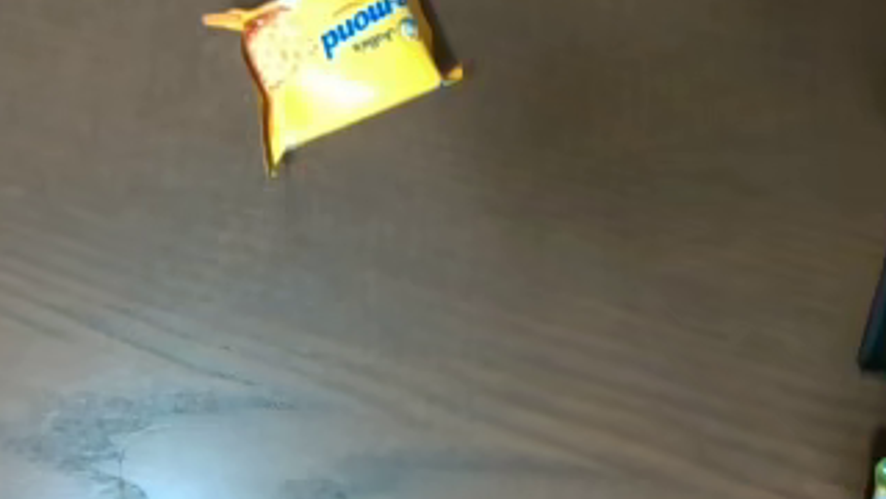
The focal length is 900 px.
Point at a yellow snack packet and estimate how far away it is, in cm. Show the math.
Location: (341, 42)
Opposite edges: (259, 84), (422, 2)
Size in the image = sqrt((422 - 259)**2 + (84 - 2)**2) = 182 px
True size ~ 6.2 cm
Depth = focal length * true size / size in the image = 900 * 6.2 / 182 = 30.7 cm
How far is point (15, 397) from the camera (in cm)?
33.4
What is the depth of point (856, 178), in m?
0.31
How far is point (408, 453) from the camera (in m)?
0.32
